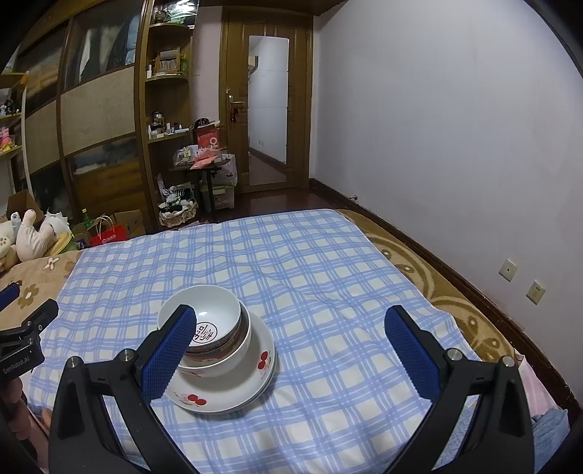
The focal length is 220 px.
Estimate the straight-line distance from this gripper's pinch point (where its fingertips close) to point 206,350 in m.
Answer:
0.161

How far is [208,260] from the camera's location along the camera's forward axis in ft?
1.654

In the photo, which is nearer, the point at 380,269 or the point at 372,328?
the point at 372,328

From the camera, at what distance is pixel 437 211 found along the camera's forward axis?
3.571 ft

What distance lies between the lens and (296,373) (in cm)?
28.1

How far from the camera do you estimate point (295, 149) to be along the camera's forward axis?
7.197 feet

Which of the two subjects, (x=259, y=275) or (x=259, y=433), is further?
(x=259, y=275)

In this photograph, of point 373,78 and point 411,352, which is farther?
point 373,78

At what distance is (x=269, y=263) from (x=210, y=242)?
19.0 centimetres

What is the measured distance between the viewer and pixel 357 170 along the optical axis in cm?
171.4

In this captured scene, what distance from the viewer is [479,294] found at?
85.2 centimetres

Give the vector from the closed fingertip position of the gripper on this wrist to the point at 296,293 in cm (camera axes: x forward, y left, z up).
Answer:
(26.3, -0.9, -5.5)

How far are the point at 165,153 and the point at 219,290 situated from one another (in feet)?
5.086

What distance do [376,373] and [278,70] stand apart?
2.378 meters

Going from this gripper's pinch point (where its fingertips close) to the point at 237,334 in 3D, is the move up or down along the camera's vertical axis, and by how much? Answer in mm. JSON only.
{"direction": "down", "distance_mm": 74}

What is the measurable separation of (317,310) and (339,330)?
5.2 cm

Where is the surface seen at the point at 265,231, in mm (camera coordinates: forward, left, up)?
(612, 71, 29)

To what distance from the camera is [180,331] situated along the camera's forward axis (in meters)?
0.085

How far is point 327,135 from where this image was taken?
1.990m

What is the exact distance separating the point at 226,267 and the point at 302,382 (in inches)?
11.51

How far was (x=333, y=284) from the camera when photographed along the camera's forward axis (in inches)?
17.29

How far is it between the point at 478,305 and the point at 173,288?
1.348 meters

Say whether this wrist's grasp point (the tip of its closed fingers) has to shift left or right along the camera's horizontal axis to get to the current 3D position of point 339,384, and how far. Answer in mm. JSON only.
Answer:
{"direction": "right", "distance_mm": 66}

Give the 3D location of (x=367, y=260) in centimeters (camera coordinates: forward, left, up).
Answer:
(50.1, -17.7, -4.3)

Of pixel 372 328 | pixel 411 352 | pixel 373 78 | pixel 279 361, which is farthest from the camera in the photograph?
pixel 373 78

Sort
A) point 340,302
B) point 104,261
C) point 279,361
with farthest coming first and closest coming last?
point 104,261 > point 340,302 > point 279,361

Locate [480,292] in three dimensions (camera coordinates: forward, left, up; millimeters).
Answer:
(855, -1004, -269)
